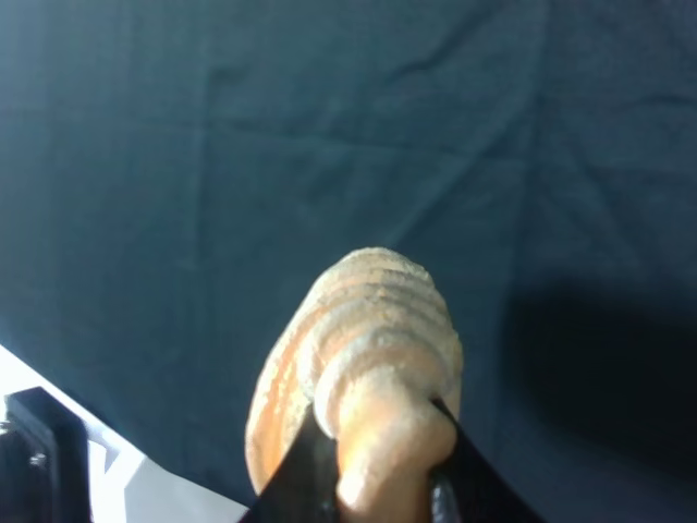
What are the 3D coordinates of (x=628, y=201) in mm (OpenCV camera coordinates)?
(90, -21, 210)

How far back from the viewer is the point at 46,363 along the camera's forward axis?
511mm

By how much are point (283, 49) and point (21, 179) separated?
0.296 metres

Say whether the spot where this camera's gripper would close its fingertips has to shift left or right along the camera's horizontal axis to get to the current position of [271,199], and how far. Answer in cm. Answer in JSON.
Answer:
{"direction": "left", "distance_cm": 4.1}

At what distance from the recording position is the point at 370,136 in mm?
276

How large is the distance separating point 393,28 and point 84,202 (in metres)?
0.270

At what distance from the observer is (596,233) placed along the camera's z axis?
218 mm

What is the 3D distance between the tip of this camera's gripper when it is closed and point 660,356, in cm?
13.1

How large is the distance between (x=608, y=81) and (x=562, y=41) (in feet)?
0.069

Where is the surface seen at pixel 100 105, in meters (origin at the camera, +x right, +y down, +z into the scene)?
(-0.153, -0.101, 0.415)

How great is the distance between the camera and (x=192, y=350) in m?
0.380

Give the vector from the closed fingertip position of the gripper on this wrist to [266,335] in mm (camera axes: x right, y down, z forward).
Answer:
(-45, 4, 216)

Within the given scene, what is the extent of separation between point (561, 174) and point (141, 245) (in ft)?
0.881

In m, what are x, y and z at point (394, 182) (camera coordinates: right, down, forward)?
(0.020, -0.035, 0.271)

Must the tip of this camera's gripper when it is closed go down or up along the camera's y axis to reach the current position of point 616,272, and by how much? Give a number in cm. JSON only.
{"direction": "up", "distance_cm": 2.8}

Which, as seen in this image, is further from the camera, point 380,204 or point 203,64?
point 203,64

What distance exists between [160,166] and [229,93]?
7.3cm

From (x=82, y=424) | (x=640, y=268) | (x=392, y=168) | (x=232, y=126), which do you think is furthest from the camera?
(x=82, y=424)

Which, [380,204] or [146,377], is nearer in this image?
[380,204]

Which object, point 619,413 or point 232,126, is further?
point 232,126

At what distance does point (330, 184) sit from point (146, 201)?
15.0 cm

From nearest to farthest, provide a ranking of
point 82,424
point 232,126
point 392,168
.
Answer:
point 392,168
point 232,126
point 82,424

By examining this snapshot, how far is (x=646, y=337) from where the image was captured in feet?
0.696

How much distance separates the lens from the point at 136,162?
15.58 inches

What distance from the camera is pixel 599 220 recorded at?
217 millimetres

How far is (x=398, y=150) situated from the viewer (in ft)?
0.879

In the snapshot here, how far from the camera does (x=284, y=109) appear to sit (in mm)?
308
